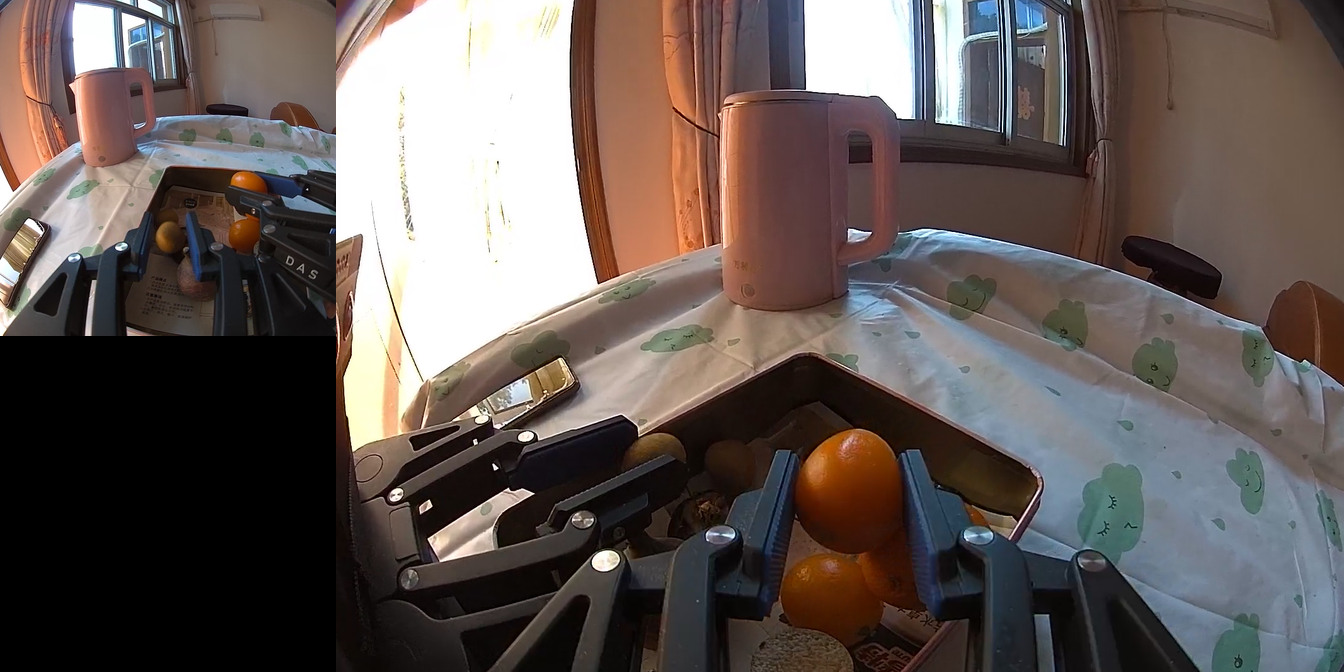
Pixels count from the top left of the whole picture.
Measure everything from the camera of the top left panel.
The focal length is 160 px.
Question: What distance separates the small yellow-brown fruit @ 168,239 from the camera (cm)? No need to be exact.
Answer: The camera is 12 centimetres from the small yellow-brown fruit @ 168,239.

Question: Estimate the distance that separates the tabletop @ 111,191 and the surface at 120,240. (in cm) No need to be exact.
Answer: About 11 centimetres apart.

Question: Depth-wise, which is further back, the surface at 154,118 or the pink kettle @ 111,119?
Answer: The surface at 154,118 is further.

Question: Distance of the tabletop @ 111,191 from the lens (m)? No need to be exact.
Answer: It's about 0.25 metres away.

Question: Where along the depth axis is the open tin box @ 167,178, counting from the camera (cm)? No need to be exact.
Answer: Around 22 centimetres.

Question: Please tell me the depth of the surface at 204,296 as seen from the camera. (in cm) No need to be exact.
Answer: Maybe 8 centimetres.

